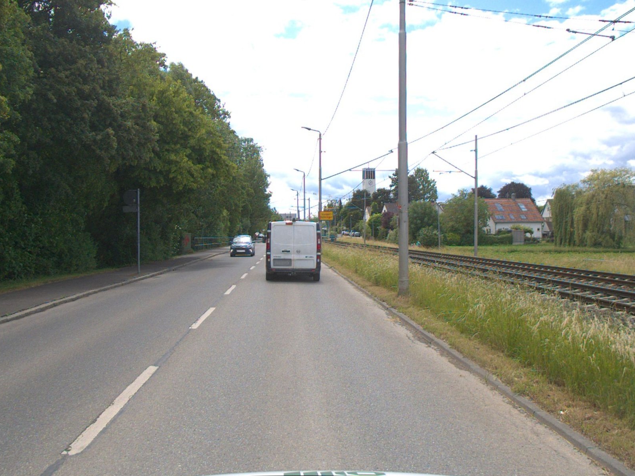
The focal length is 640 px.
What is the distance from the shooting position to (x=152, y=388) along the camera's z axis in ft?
21.2

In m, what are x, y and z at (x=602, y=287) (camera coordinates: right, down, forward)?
(7.83, 1.30, 17.82)

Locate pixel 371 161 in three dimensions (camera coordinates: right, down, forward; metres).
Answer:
(3.94, -5.31, 46.77)

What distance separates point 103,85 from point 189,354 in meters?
15.0

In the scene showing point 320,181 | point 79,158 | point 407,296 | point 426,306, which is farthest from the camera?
point 320,181

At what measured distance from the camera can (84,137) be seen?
63.6 feet

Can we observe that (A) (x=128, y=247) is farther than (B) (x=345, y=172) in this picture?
No

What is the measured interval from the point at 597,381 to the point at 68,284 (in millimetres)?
17456

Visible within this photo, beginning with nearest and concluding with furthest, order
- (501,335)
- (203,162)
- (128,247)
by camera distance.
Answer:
(501,335)
(203,162)
(128,247)

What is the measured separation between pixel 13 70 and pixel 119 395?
35.7 ft

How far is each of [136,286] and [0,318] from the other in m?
7.99

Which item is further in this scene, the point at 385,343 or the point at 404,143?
the point at 404,143

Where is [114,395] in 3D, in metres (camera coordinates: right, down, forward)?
(-1.99, 1.47, 6.22)

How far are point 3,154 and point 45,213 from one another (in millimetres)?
6884

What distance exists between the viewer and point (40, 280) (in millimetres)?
21659

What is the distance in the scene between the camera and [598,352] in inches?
242

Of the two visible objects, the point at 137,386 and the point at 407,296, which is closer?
the point at 137,386

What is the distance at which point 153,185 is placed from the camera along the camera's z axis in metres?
29.0

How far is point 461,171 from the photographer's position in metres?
47.3

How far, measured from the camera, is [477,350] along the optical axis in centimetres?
843

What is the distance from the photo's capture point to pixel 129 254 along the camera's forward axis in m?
33.8

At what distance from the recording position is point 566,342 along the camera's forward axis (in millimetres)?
6455

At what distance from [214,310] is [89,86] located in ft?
33.7
